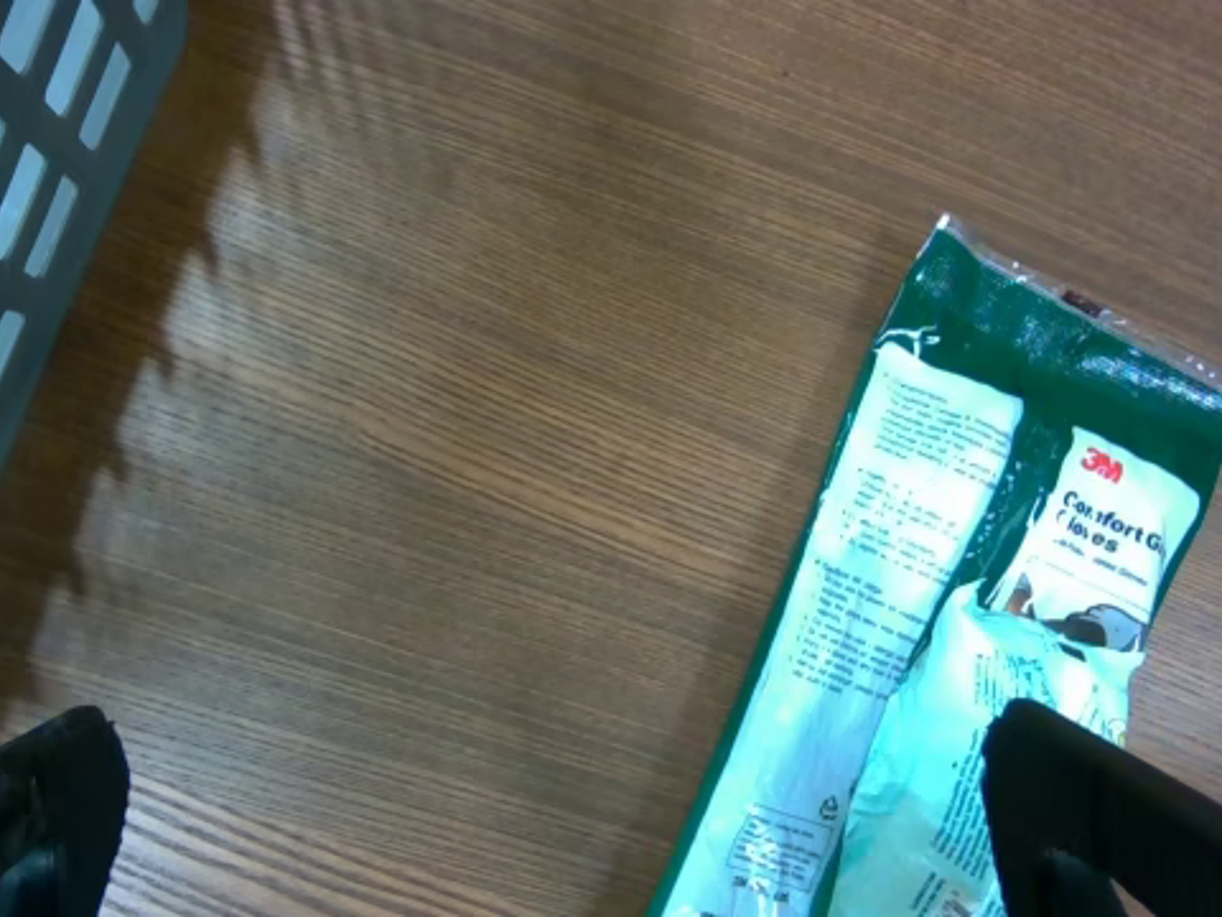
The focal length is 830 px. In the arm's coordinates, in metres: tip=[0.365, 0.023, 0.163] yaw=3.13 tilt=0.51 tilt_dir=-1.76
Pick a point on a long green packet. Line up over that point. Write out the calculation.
Long green packet: pixel (1017, 396)
Going straight down, the gripper lands at: (498, 585)
Offset right in the image ~ 0.174 m
Offset up in the image ~ 0.065 m
Image right, in the arm's axes = (cos(yaw), sin(yaw)) = (cos(3.13), sin(3.13)) = (-1.000, 0.012)
Image up, in the arm's axes = (-sin(yaw), cos(yaw)) = (-0.012, -1.000)
Move = offset right * image right + offset up * image up = 0.174 * (-1.000, 0.012) + 0.065 * (-0.012, -1.000) = (-0.175, -0.063) m
New position = tip + move = (0.365, 0.023) + (-0.175, -0.063) = (0.190, -0.040) m
Length of the move = sqrt((-0.175)**2 + (-0.063)**2) = 0.186 m
Already lined up (within 0.02 m)? 0.186 >= 0.02, so no
